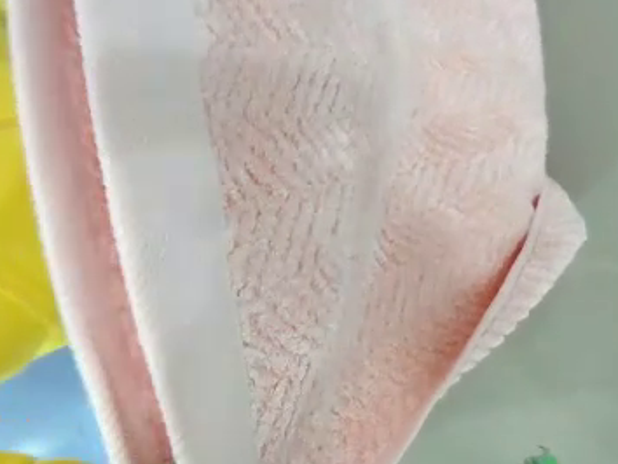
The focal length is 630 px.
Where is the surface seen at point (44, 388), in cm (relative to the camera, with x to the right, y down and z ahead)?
(-93.5, 52.2, 204.4)

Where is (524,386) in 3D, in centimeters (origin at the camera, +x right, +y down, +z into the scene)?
(18.1, 12.8, 49.9)

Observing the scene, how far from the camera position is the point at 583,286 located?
469 mm

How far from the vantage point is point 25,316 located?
0.511 meters

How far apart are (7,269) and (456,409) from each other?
0.400 m

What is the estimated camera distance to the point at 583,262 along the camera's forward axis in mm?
467

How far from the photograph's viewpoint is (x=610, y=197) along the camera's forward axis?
0.452 metres

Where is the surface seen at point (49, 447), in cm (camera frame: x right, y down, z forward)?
(-96.0, 75.7, 208.8)

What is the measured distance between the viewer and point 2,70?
0.464 metres

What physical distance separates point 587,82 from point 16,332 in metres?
0.511

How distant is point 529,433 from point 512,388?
0.045 meters

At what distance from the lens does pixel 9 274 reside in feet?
1.583

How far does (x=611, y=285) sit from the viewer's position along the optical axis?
0.459 meters

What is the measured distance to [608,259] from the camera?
0.458 meters

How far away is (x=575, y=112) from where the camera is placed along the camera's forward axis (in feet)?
1.496
